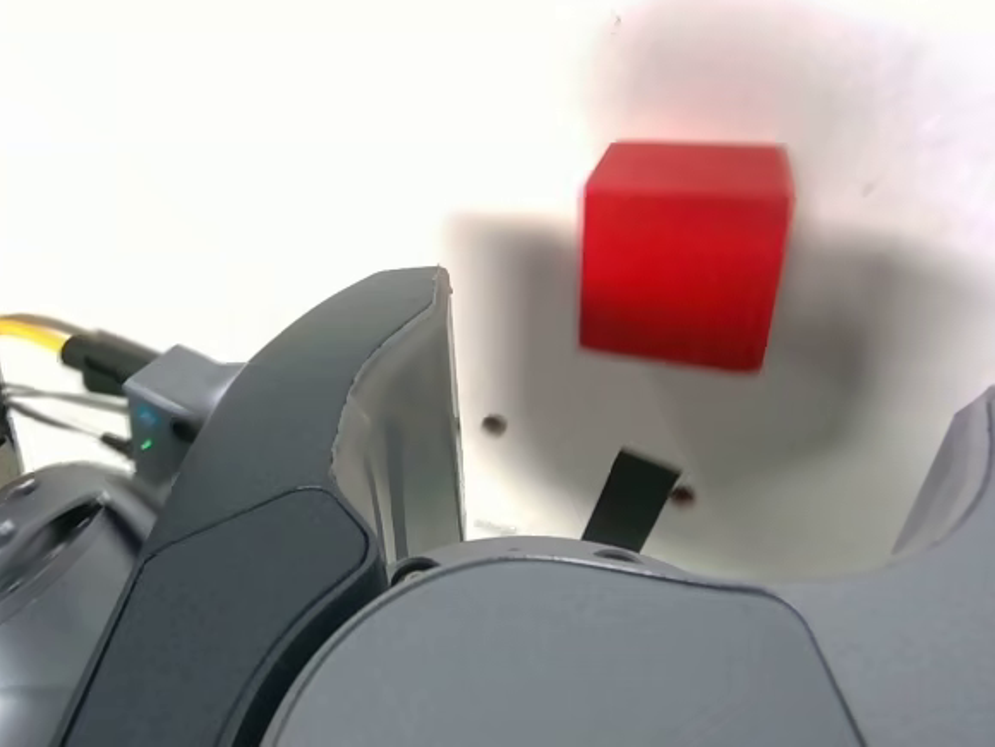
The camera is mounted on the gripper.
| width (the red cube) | 0.039 m |
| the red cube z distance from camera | 0.135 m |
